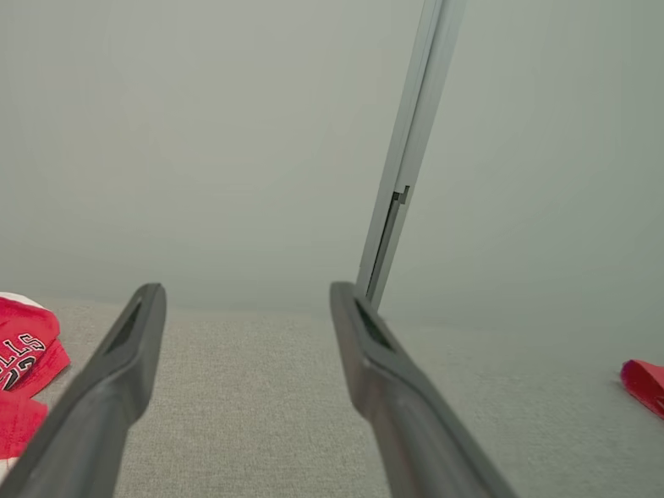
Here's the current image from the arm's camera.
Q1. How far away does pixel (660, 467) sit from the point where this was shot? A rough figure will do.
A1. about 363 mm

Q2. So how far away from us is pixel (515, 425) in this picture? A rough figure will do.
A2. about 371 mm

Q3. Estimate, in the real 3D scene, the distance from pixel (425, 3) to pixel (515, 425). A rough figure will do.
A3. about 626 mm

